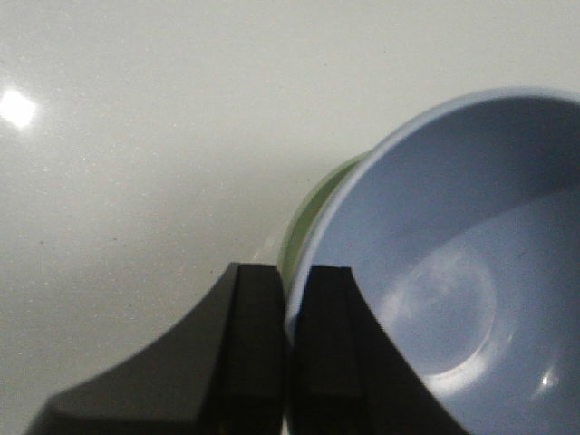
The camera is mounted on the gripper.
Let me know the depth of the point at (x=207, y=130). About 249 mm from the camera.
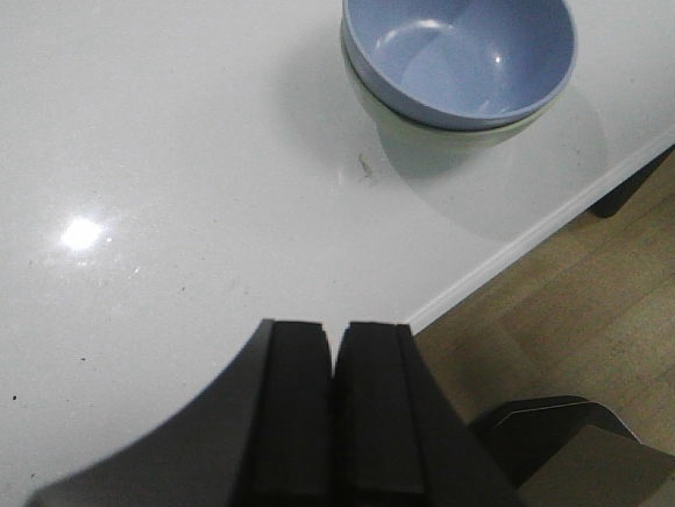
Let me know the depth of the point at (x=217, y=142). About 360 mm from the camera.
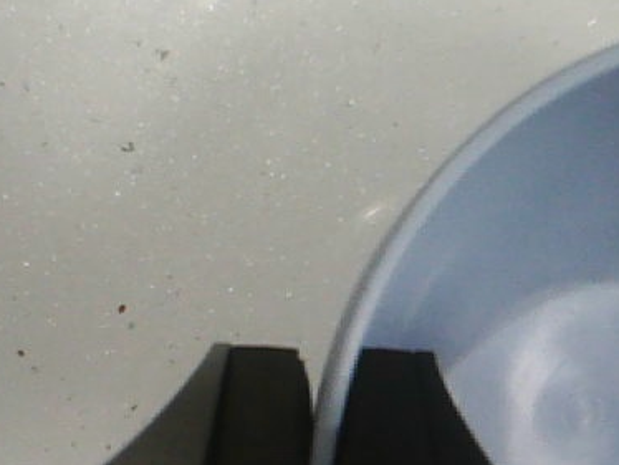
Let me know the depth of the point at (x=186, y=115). About 187 mm from the camera.
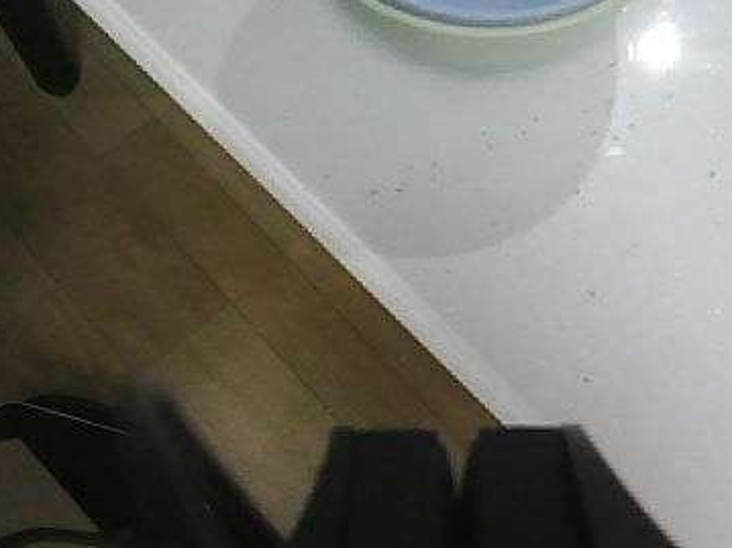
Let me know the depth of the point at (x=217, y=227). About 1196 mm from the camera.
